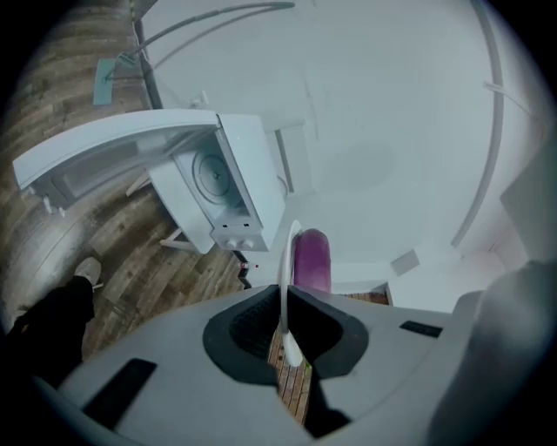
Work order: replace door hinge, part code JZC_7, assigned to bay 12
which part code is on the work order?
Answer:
JZC_7
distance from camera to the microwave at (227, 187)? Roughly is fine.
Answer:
Approx. 0.58 meters
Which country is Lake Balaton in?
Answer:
Lake Balaton is in Hungary.
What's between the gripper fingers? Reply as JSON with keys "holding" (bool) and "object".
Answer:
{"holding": true, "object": "thin white plate-like item"}
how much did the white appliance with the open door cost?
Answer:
The photo doesn't show what it cost, so I can't tell.
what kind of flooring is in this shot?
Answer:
Wood-look plank floor
